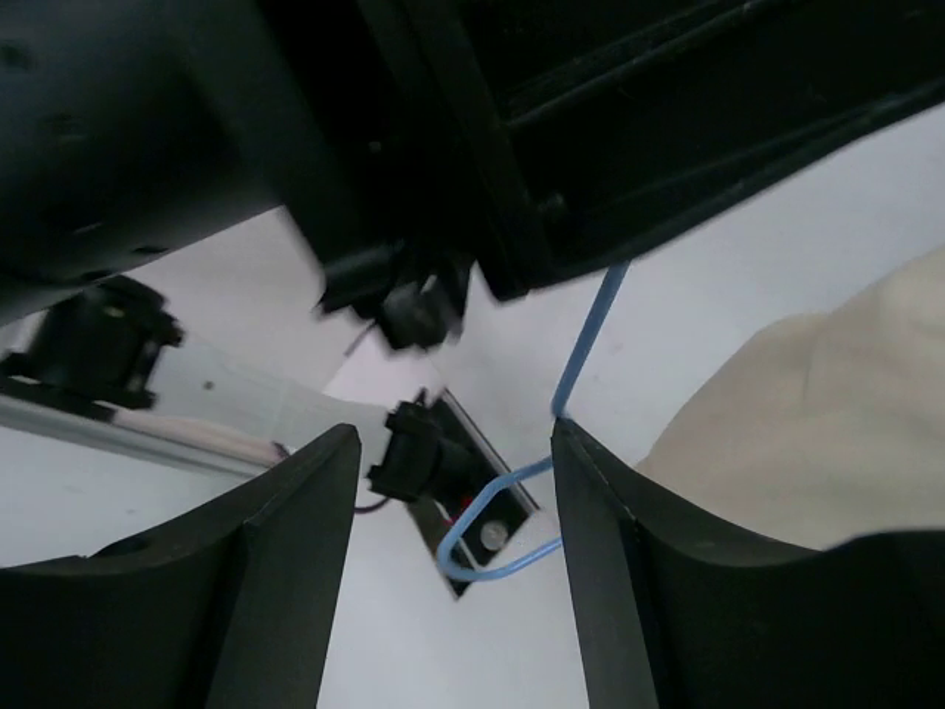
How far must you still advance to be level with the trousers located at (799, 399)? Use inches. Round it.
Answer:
7
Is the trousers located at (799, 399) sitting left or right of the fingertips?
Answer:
right
